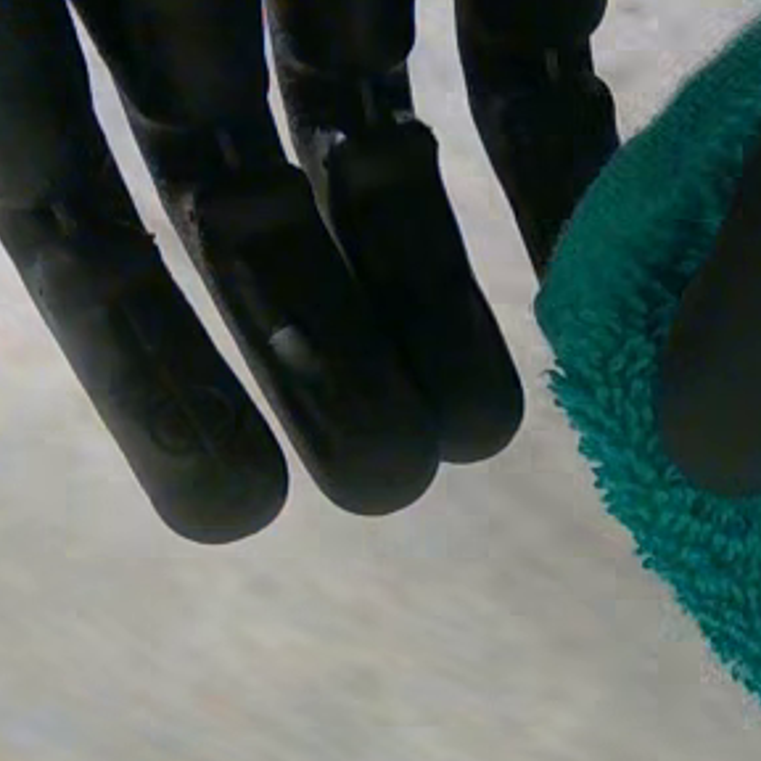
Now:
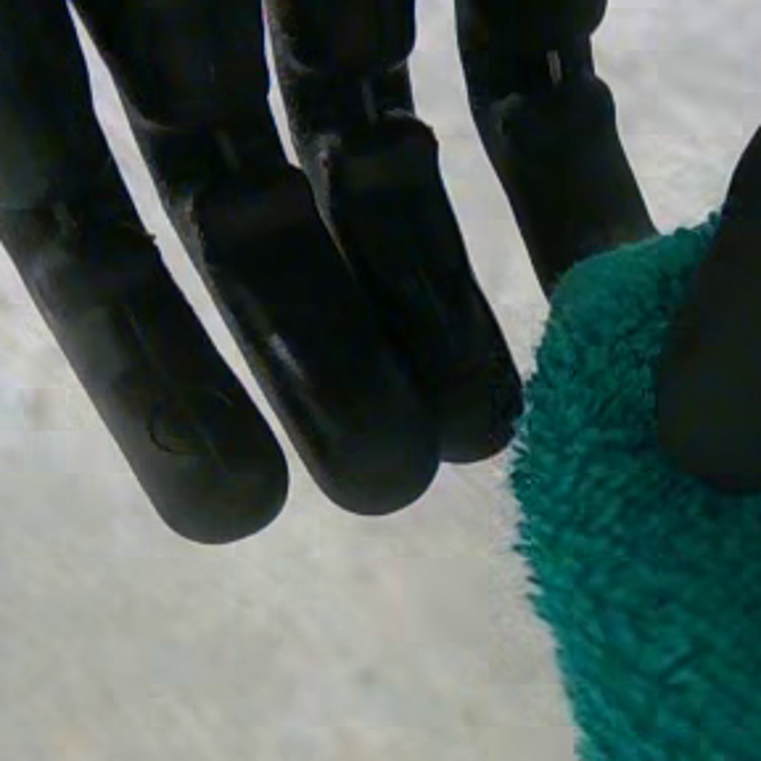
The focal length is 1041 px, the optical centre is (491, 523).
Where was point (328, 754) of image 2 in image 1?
[229, 661]
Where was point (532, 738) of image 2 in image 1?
[418, 635]
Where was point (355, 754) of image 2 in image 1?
[254, 659]
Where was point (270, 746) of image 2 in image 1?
[173, 657]
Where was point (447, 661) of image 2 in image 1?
[336, 570]
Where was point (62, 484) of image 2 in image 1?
out of view
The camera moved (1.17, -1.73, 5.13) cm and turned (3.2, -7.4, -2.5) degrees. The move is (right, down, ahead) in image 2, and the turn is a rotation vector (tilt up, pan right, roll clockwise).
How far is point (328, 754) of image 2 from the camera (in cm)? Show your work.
Same point in image 1: (229, 661)
Lens distortion: small
Corrected for the turn = (229, 661) rotated by (-3.2, 7.4, 2.5) degrees = (360, 708)
Disparity in y = 708 − 754 = -46 px
Pixels from centre = 708 − 523 = 185 px
Depth = (focal length × move down − pixels from centre × move ahead) ÷ disparity = (1041 × (-1.73) − 185 × 5.13) ÷ (-46) = (-1800.93 − 949.05) ÷ (-46) = -2749.98 ÷ (-46) = 59.8 cm
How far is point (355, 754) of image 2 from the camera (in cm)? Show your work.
Same point in image 1: (254, 659)
Lens distortion: small
Corrected for the turn = (254, 659) rotated by (-3.2, 7.4, 2.5) degrees = (384, 708)
Disparity in y = 708 − 754 = -46 px
Pixels from centre = 708 − 523 = 185 px
Depth = (focal length × move down − pixels from centre × move ahead) ÷ disparity = (1041 × (-1.73) − 185 × 5.13) ÷ (-46) = (-1800.93 − 949.05) ÷ (-46) = -2749.98 ÷ (-46) = 59.8 cm
